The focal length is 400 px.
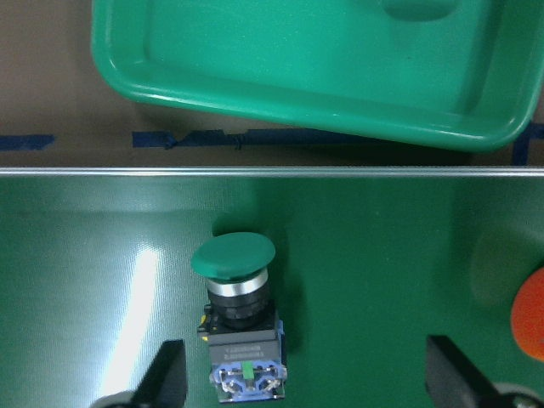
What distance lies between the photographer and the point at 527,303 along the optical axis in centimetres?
19.6

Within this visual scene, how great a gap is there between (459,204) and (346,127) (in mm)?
74

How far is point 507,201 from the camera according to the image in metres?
0.190

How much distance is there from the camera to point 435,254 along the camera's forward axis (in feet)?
0.647

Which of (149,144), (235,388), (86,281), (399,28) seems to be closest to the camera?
(235,388)

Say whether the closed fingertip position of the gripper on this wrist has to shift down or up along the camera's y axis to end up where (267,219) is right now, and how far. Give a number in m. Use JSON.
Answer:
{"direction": "up", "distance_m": 0.050}

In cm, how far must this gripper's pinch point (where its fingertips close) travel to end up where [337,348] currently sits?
5.8

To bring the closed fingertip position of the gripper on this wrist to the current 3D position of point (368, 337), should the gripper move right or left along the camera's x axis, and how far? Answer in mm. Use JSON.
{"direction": "right", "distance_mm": 38}

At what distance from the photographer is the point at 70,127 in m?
0.256

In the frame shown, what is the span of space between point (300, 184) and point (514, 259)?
11.4cm

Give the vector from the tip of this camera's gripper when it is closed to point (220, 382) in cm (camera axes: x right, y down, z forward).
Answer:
(-3.6, 2.5, 2.3)

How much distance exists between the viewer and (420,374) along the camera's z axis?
21.1cm

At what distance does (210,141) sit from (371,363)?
0.163 meters

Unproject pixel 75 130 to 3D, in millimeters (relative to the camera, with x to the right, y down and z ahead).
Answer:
(-129, -48, 256)

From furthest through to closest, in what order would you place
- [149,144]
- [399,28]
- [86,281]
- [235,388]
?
[149,144] > [399,28] > [86,281] > [235,388]

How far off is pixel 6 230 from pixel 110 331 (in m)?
0.074

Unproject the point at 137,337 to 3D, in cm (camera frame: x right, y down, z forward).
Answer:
(-7.3, 7.2, 21.1)

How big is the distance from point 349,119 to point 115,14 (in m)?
0.145

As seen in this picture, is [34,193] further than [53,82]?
No

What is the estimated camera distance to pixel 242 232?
0.197m

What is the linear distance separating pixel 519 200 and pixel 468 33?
0.359 ft

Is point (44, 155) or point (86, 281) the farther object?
point (44, 155)

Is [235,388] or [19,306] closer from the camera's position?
[235,388]

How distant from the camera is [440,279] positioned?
200 millimetres

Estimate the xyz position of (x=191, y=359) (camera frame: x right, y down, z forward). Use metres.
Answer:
(-0.044, 0.084, 0.213)

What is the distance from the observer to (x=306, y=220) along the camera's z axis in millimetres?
195

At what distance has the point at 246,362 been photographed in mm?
179
